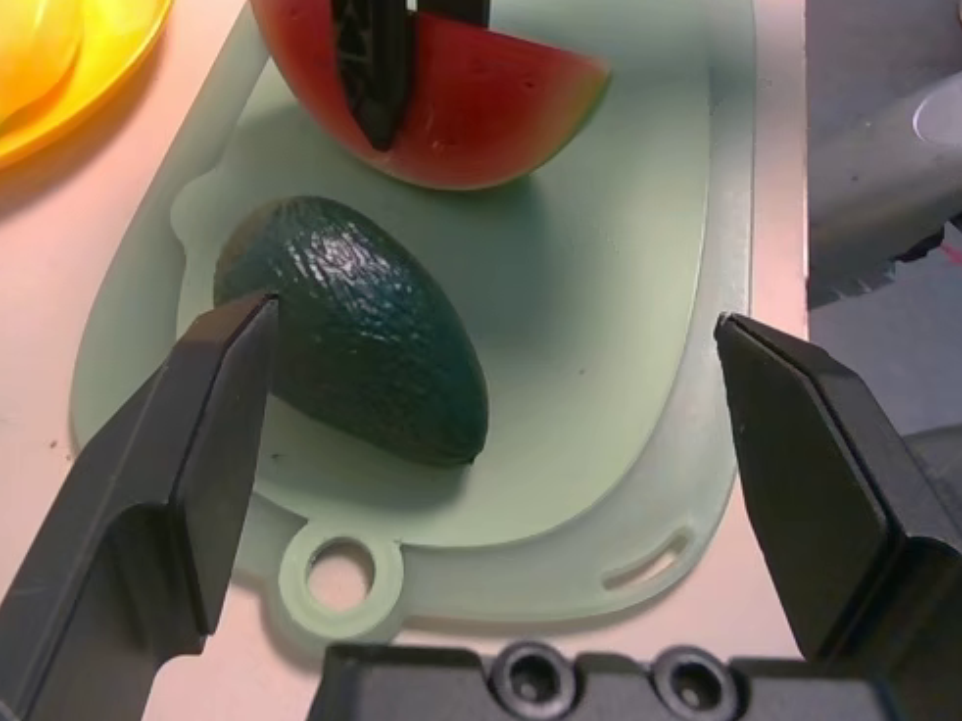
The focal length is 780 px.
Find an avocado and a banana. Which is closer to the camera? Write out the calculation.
Avocado: pixel (377, 353), depth ≈ 18.8 cm
Banana: pixel (32, 22), depth ≈ 28.4 cm
Comparison: 18.8 < 28.4
Answer: avocado
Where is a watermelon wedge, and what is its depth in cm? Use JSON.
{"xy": [498, 100], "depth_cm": 21.6}
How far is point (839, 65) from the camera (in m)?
1.202
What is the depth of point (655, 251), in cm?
25.0
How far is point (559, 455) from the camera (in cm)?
21.5
